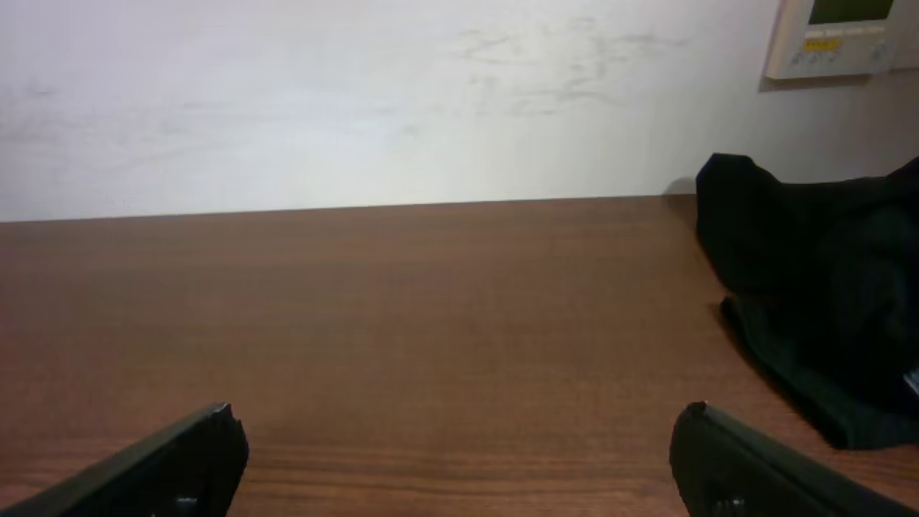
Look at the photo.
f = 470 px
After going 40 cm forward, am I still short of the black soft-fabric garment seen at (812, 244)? No
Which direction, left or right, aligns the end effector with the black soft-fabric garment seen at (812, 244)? Right
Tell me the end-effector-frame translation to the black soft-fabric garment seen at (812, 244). 27.9 cm right, 7.1 cm down and 26.5 cm forward
